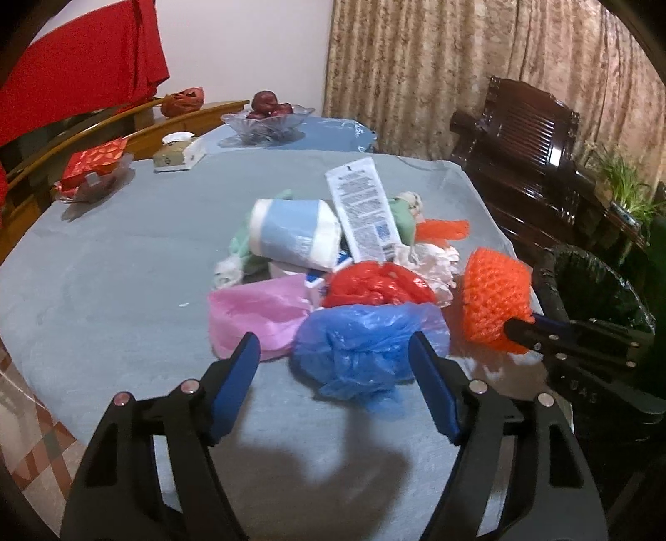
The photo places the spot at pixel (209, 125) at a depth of 1.110 meters.
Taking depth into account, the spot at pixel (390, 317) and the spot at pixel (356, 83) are 2.526 meters apart.
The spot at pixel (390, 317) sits 0.127 meters from the camera.
